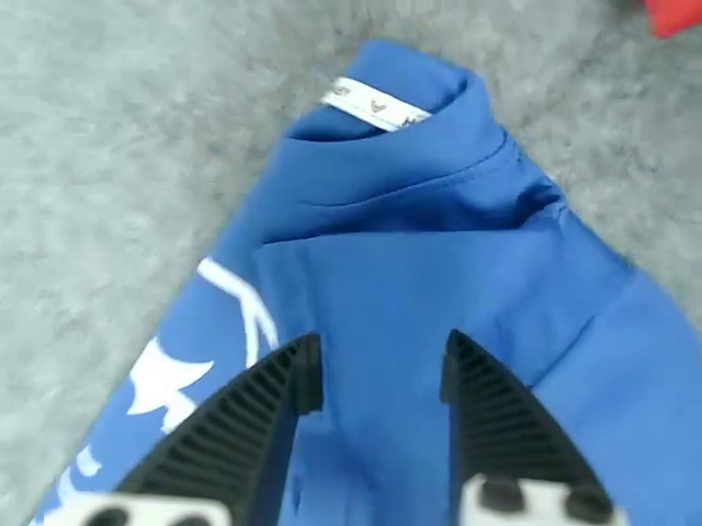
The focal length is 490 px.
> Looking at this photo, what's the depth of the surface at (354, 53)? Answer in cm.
about 18.9 cm
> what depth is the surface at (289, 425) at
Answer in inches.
about 4.4 in
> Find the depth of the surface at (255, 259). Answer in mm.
about 171 mm
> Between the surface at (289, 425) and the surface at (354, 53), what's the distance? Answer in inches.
about 5.5 in
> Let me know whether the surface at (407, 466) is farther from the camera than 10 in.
no
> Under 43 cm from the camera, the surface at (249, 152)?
yes
